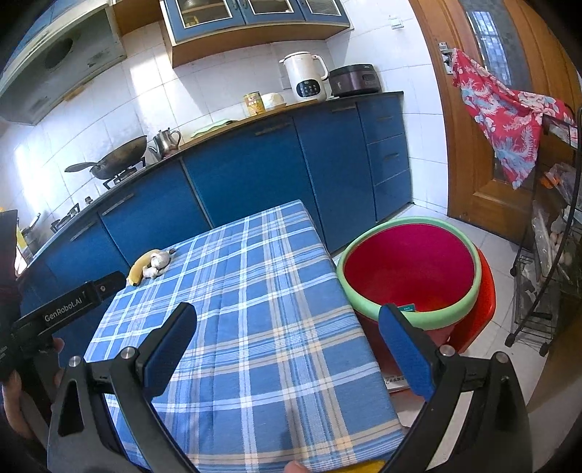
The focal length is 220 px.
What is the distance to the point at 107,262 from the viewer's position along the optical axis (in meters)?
0.655

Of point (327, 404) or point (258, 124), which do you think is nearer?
point (327, 404)

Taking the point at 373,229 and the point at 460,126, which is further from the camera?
the point at 460,126

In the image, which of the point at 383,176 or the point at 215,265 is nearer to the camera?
the point at 215,265

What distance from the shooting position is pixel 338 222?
1.131m

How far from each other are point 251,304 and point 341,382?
177 mm

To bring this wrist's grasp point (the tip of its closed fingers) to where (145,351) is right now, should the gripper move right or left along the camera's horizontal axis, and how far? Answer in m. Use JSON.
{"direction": "left", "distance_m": 0.057}

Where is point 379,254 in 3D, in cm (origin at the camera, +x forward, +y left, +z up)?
(43.4, -18.6, -2.8)

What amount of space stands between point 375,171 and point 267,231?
909mm

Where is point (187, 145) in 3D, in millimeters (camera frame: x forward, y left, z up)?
(685, 364, 341)

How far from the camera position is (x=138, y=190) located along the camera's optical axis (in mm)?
649

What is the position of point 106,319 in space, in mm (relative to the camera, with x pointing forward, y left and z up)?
(382, 448, -191)

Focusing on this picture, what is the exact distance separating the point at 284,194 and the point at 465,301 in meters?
0.808

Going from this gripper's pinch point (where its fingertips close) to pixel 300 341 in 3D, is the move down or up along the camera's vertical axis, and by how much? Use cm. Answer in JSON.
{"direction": "down", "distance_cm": 8.0}

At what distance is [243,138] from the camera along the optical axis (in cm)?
76.5

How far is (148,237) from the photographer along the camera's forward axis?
723 millimetres

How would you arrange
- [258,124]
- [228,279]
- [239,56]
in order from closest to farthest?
[228,279] < [258,124] < [239,56]

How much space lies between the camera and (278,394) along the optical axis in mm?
190

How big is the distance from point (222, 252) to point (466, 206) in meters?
1.320

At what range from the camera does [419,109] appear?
38.34 inches

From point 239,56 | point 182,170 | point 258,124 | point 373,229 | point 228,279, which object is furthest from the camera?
point 239,56

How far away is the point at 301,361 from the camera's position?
0.218 meters

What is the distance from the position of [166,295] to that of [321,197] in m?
0.809

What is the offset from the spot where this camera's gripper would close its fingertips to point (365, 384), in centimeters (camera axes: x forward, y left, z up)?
(4.5, -7.2, -10.1)

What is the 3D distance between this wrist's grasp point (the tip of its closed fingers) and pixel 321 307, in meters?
0.160

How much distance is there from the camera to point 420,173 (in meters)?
1.227

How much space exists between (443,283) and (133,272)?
2.415ft
